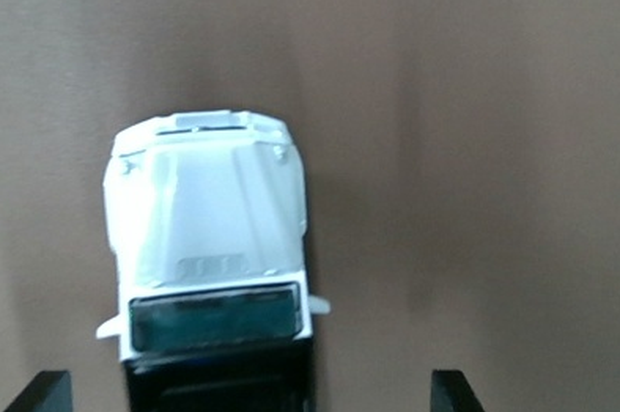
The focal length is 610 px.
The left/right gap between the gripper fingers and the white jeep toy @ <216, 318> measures 0.7 cm left.
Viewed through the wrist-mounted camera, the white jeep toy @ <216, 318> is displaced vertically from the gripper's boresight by 2.6 cm up.
